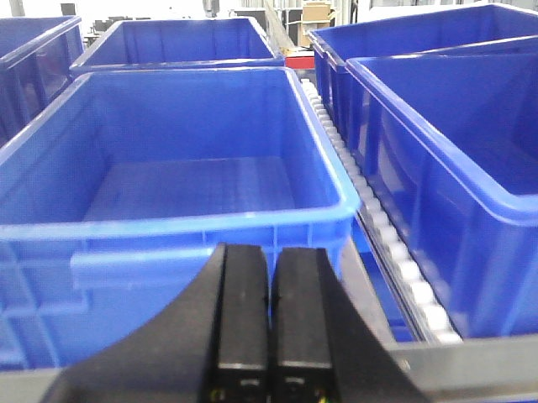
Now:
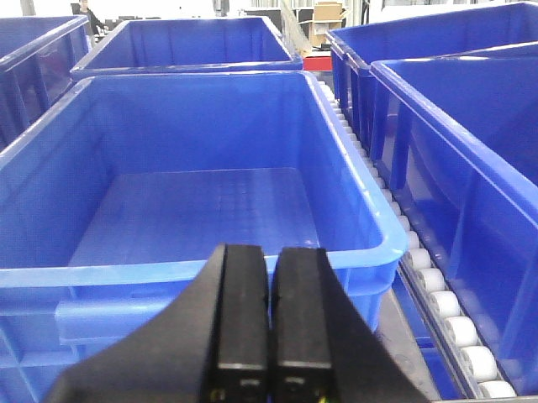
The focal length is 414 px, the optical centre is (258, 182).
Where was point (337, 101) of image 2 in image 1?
[320, 97]
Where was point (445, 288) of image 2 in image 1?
[409, 258]
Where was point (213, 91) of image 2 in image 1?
[202, 86]
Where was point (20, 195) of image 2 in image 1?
[30, 175]
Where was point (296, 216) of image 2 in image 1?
[278, 199]
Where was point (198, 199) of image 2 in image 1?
[189, 185]
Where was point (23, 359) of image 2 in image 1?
[41, 307]
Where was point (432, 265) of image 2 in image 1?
[398, 240]
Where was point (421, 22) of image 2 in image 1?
[398, 22]
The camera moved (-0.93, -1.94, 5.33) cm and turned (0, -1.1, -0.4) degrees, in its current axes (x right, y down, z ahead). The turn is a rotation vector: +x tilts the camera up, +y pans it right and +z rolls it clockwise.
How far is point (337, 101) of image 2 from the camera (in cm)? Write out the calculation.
Same point in image 1: (320, 97)
Lens distortion: small
Without the rotation = (320, 97) rotated by (0, 1.1, 0.4) degrees = (329, 97)
Parallax in x = 329 - 337 = -8 px, too small to triangulate
Depth ≈ 95.2 cm
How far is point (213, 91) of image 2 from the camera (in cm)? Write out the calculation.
Same point in image 1: (202, 86)
Lens distortion: small
Without the rotation = (202, 86) rotated by (0, 1.1, 0.4) degrees = (211, 86)
Parallax in y = 86 - 91 = -5 px, too small to triangulate
Depth ≈ 59.9 cm
